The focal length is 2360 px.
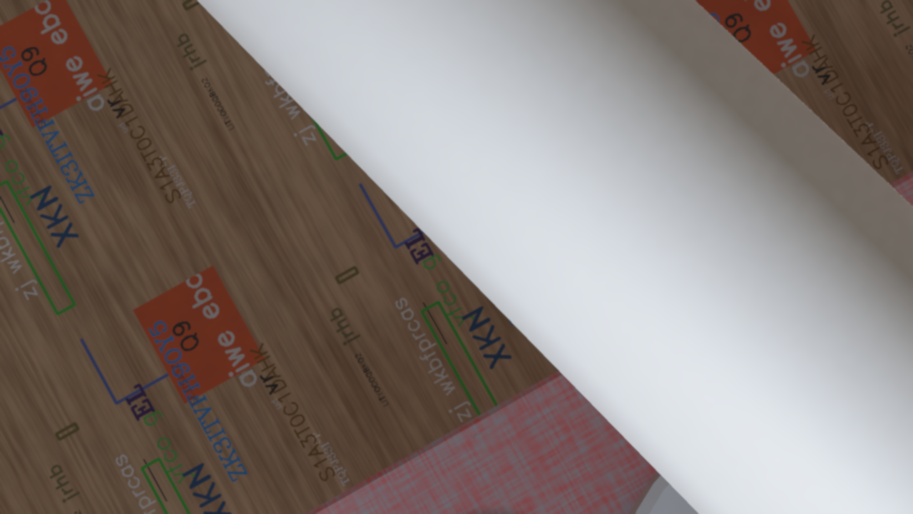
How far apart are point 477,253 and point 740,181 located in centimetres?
5.9

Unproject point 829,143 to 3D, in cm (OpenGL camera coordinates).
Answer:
(7.6, 2.3, -48.2)

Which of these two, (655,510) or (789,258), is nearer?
(789,258)

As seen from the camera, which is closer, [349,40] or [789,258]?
[789,258]

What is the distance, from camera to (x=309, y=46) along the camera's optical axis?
499 millimetres

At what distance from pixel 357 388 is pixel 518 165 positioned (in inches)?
49.10

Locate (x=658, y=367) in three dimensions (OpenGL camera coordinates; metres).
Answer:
(0.040, -0.022, -0.469)

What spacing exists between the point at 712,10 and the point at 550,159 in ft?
4.235

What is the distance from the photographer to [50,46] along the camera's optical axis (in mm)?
1739

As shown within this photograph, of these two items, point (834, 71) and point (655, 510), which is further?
point (834, 71)

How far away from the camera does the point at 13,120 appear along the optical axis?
173.3 centimetres

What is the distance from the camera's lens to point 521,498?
0.868 meters

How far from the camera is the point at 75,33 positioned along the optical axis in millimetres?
1740

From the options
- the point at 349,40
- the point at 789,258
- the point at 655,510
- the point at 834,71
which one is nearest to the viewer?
the point at 789,258

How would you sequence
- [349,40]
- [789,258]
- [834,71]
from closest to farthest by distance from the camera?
1. [789,258]
2. [349,40]
3. [834,71]

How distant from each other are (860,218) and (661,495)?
378 mm

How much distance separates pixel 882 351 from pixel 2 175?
1.344m

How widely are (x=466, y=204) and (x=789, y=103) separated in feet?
0.229

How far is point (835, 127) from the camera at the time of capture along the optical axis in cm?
173.4

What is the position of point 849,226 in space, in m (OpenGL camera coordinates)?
(0.078, 0.006, -0.466)

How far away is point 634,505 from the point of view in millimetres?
860

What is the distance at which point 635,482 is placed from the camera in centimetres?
86.9

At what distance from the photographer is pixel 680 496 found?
32.83 inches
